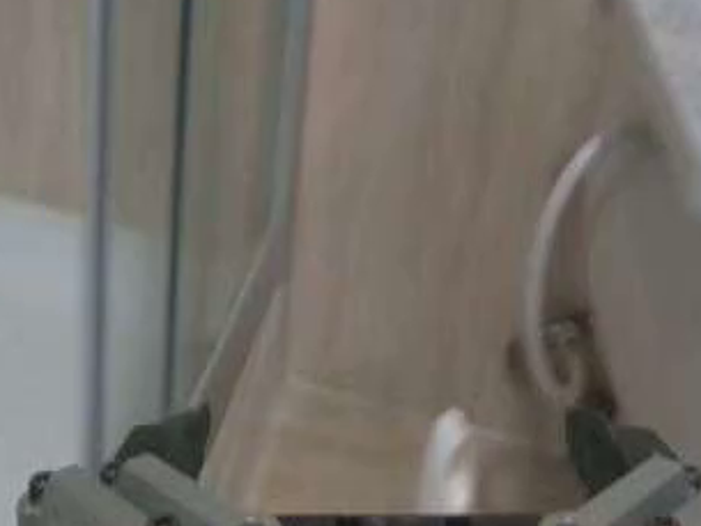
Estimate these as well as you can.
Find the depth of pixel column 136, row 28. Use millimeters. 475
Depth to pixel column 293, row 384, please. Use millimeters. 958
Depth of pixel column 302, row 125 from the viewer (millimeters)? 883
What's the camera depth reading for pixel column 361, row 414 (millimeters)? 944
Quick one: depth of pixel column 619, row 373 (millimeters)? 727
